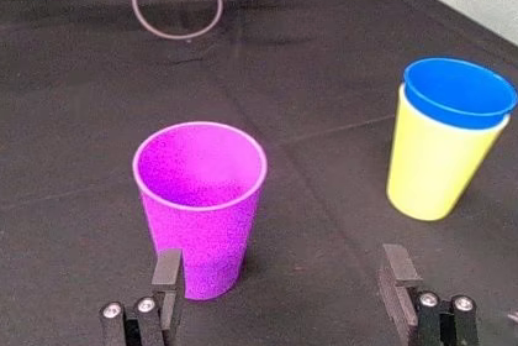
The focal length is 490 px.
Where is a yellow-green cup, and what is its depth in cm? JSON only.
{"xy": [432, 155], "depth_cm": 28.8}
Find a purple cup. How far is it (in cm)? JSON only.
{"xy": [199, 171], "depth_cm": 27.6}
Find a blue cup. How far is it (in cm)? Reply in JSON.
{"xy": [459, 93], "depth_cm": 31.8}
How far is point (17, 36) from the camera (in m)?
0.493
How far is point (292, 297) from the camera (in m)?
0.270
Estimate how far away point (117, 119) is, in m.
0.394
